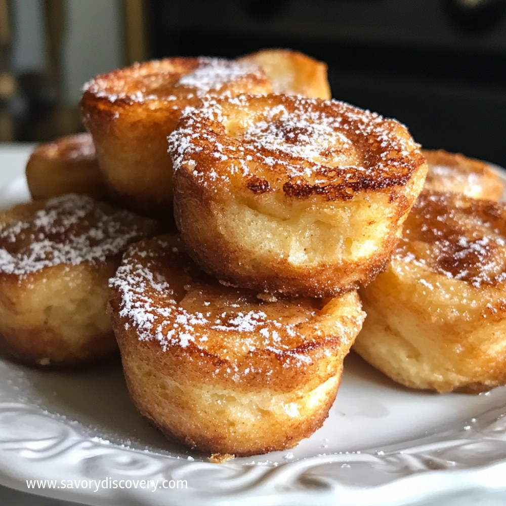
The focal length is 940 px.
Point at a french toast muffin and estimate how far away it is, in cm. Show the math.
Location: (292, 192)
Edges: (174, 183), (413, 200)
Size in the image = √((413 − 174)² + (200 − 183)²) = 240 px
Actual size ≈ 5.2 cm
Depth = focal length × actual size ÷ size in the image = 940 × 5.2 ÷ 240 = 20.4 cm
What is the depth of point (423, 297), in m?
0.219
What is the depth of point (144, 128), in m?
0.234
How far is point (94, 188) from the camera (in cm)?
26.8
